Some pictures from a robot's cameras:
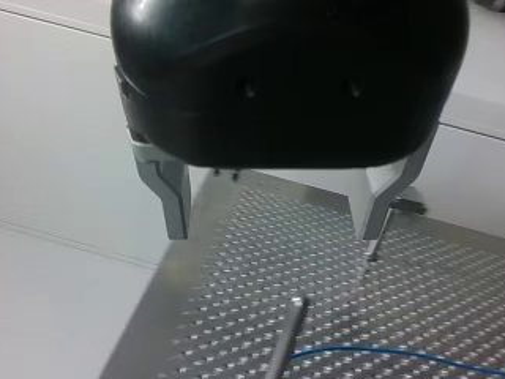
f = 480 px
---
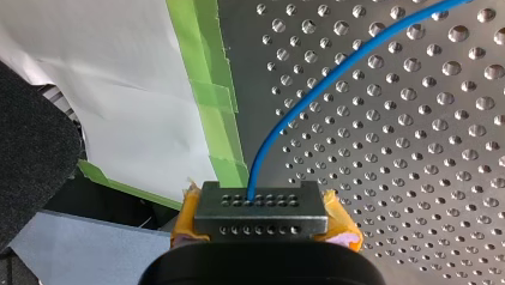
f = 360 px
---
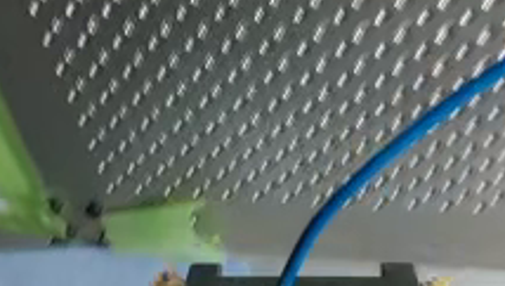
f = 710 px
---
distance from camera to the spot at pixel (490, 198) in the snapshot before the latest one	0.24 m
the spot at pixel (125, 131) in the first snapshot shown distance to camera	1.30 m
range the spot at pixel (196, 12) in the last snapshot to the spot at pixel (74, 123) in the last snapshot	0.12 m
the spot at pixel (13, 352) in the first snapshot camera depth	1.14 m
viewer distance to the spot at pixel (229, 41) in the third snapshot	0.38 m
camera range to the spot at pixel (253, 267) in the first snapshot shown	0.57 m
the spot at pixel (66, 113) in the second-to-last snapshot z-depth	0.55 m
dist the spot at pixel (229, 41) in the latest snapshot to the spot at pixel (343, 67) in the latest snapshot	0.06 m
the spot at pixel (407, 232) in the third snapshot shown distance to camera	0.46 m
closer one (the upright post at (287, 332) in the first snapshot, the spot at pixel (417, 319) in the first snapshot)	the upright post at (287, 332) in the first snapshot
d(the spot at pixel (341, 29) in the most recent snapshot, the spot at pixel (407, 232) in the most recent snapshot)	0.16 m
